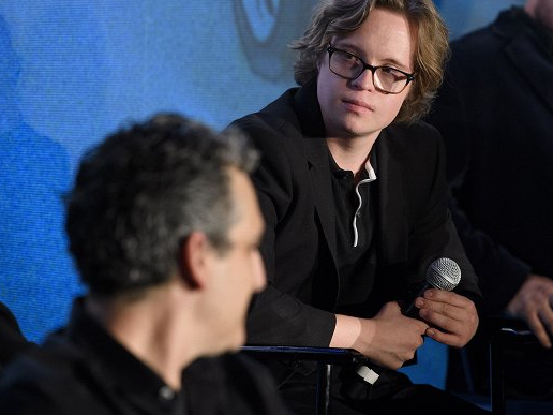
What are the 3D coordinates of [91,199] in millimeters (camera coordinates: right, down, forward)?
(-241, -10, 2607)

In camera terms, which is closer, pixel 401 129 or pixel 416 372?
pixel 401 129

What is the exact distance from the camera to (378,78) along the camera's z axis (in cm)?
526

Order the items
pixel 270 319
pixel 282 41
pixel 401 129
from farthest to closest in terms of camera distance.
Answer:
pixel 282 41 > pixel 401 129 > pixel 270 319

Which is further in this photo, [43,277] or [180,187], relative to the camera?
[43,277]

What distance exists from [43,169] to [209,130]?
3759 mm

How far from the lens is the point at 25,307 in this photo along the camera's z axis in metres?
6.54

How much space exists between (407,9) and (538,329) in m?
1.26

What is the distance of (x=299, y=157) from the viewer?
5.23m

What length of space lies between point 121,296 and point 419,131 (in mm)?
3404

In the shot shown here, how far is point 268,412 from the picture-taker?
309 centimetres

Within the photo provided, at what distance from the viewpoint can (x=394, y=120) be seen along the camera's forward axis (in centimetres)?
583

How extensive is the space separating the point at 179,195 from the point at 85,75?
3.98m

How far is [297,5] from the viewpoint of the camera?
23.0 feet

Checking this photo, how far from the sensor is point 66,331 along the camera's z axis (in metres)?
2.73

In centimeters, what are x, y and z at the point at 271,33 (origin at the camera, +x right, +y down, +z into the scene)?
(-2, -61, 701)

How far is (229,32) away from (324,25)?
1.41m

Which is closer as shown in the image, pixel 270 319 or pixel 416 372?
pixel 270 319

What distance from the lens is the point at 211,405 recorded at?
9.75ft

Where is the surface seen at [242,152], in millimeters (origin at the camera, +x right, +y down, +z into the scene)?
(-46, -74, 2699)

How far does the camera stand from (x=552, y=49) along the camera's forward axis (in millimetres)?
7215

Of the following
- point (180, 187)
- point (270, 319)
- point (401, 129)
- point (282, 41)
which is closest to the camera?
point (180, 187)

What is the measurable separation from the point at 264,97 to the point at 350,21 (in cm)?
178
